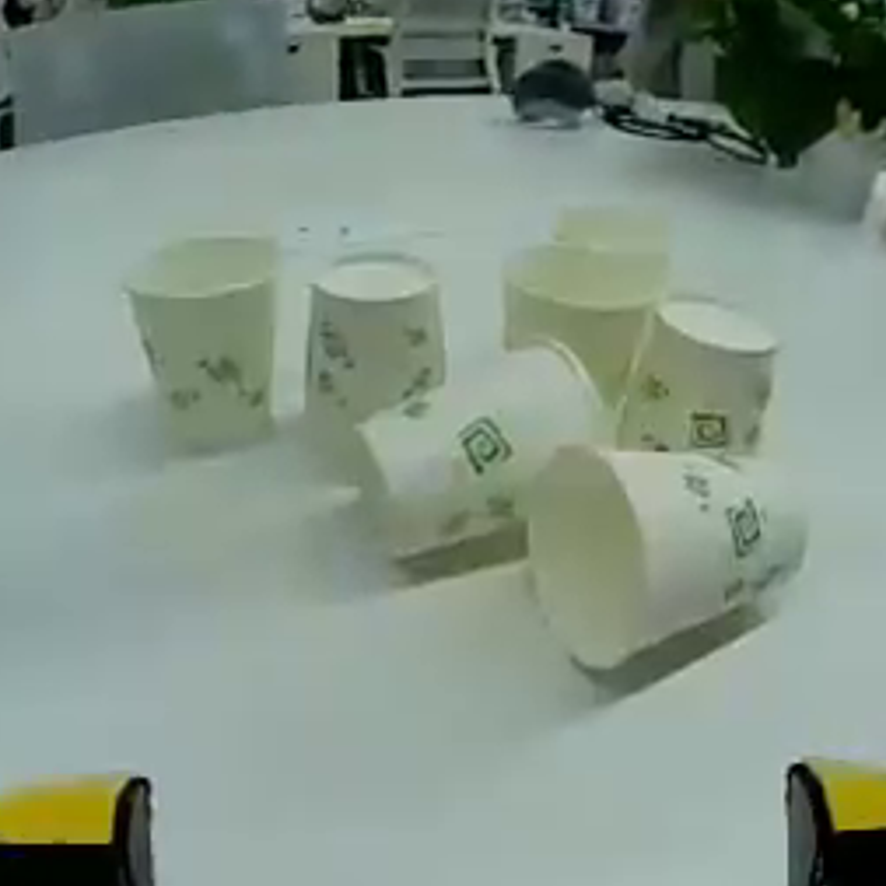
- If the paper cup @ 649,544 tows the potted plant @ 831,85 behind it, which way is the pair heading in the image, left or right? Answer in JSON.
- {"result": "left"}
- If the potted plant @ 831,85 and the paper cup @ 649,544 were towed in a line straight toward the camera, would the potted plant @ 831,85 be in front? Answer in JSON.
- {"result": "no"}
- If this photo were mirrored left-to-right, would the potted plant @ 831,85 appear on the left or right of the paper cup @ 649,544? Answer in JSON.
- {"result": "left"}
- Of the statements the potted plant @ 831,85 is nearer or the paper cup @ 649,544 is nearer, regarding closeness to the lens, which one is an error? Answer in JSON.
- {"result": "the potted plant is nearer"}
